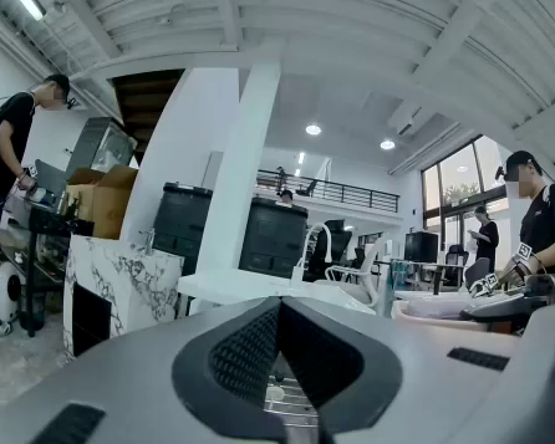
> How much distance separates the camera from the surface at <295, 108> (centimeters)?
It's roughly 505.6 centimeters from the lens.
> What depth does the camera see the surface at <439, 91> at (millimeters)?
About 1411 millimeters.
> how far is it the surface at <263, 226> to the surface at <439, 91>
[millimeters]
Just about 2440 millimeters.
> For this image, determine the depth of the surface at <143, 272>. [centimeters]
Roughly 75.7 centimeters from the viewpoint.
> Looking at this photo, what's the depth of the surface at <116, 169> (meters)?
1.203 meters.
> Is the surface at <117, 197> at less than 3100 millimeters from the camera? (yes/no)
Yes.
